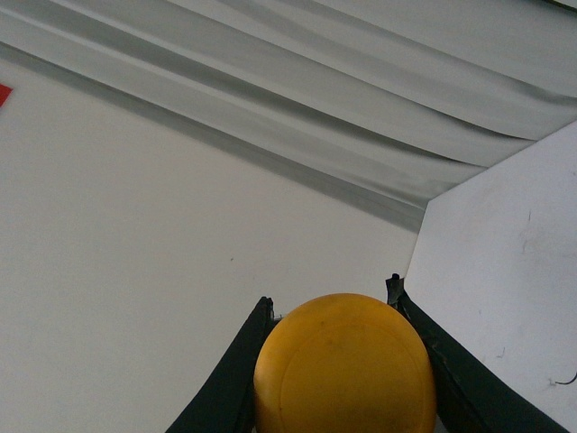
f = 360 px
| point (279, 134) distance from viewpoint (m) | 0.786 |
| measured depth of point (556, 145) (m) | 0.541 |
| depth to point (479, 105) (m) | 0.525 |
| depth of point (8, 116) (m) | 0.847 |
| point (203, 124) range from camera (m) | 0.891 |
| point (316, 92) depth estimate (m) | 0.594 |
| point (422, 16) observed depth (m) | 0.403 |
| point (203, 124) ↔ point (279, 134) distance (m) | 0.224 |
